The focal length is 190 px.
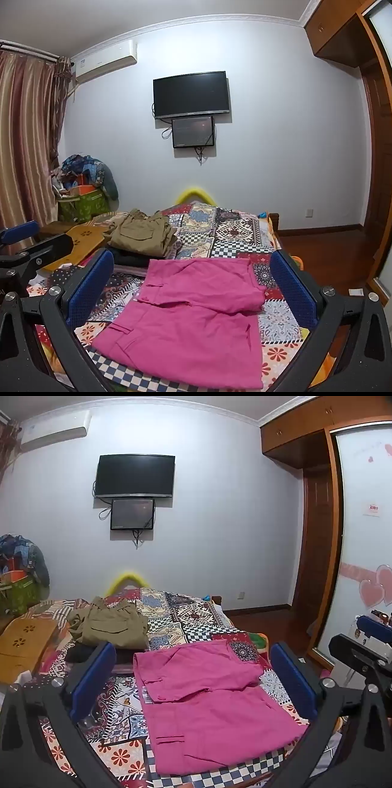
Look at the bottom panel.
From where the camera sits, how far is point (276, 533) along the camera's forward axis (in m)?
2.068

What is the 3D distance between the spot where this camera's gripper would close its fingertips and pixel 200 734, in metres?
0.236

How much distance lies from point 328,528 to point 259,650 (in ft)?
6.162

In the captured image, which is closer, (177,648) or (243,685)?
(243,685)

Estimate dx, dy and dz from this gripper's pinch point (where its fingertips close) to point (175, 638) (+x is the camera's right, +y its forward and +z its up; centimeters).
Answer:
(-6.8, 49.3, -12.8)

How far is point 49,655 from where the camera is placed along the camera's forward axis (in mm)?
573

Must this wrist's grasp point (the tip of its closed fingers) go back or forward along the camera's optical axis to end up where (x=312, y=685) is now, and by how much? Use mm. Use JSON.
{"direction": "back", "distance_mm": 66}

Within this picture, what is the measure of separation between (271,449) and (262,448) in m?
0.186

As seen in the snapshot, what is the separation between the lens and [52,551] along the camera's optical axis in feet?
4.477

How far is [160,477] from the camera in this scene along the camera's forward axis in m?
1.432

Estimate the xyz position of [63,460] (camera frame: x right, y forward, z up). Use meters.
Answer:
(-1.291, 1.106, 1.289)

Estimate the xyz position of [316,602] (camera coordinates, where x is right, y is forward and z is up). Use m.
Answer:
(1.477, 1.929, -0.130)

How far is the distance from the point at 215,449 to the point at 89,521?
147.9 cm

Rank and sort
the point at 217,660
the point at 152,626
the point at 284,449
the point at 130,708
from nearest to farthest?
1. the point at 130,708
2. the point at 217,660
3. the point at 152,626
4. the point at 284,449

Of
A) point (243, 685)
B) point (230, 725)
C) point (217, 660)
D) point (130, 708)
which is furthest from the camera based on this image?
point (217, 660)

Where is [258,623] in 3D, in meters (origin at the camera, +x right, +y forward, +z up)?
(0.728, 2.061, -0.361)

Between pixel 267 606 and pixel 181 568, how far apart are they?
4.281 feet

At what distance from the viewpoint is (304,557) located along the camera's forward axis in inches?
82.41

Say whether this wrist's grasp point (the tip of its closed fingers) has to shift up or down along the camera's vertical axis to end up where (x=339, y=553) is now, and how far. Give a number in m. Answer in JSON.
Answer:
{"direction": "up", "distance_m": 0.318}

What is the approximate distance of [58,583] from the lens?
1478mm

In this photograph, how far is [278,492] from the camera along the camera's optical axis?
1.901m

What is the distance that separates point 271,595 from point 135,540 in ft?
5.975

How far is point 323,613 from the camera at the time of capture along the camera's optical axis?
1217 mm

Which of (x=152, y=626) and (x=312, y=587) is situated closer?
(x=152, y=626)

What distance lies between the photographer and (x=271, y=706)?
13.86 inches

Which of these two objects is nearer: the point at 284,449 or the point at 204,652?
the point at 204,652

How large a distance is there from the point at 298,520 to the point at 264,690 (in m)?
2.418
